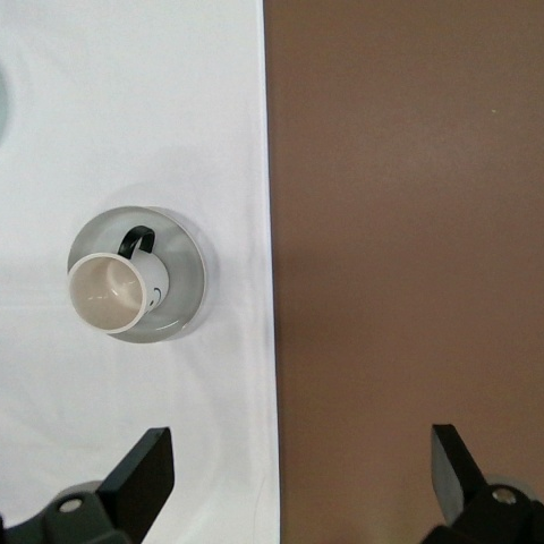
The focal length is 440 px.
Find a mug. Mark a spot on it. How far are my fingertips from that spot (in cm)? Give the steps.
Where the fingertips would meet: at (302, 433), depth ≈ 16.4 cm
Mug: at (120, 286), depth ≈ 59.4 cm
Ahead = object depth − fingertip depth = 59.4 − 16.4 = 43.0 cm
Right of the fingertips ≈ -27.6 cm
Down from the fingertips ≈ -4.3 cm
Straight-line distance = √(ahead² + right² + down²) = √(43.0² + (-27.6)² + (-4.3)²) = 51.3 cm
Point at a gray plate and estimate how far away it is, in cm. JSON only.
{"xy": [103, 235], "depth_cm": 58.2}
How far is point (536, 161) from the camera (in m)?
0.554
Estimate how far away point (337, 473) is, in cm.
63.8
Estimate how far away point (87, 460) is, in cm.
64.7
